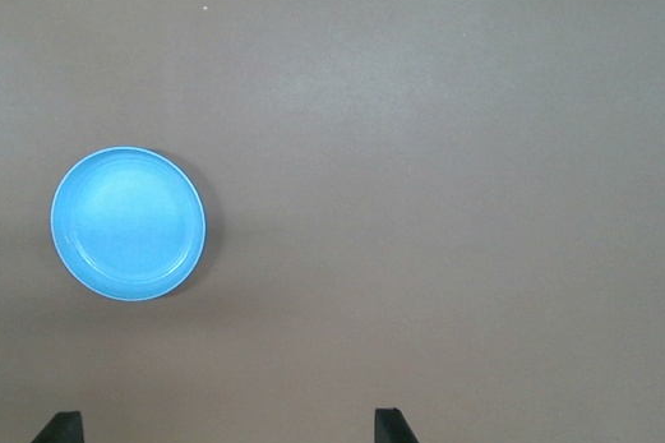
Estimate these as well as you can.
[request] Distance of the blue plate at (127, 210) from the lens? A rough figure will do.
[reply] 25 in
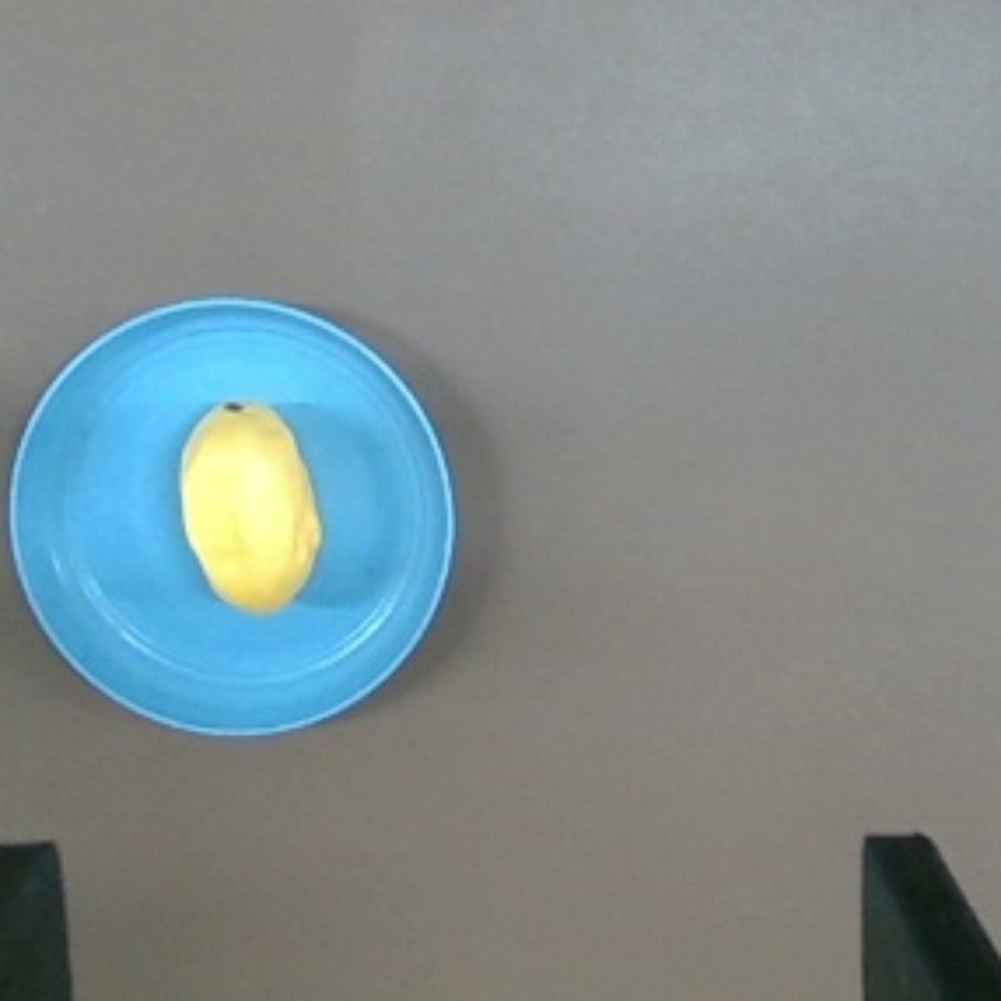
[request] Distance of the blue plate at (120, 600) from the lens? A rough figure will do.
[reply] 24 in
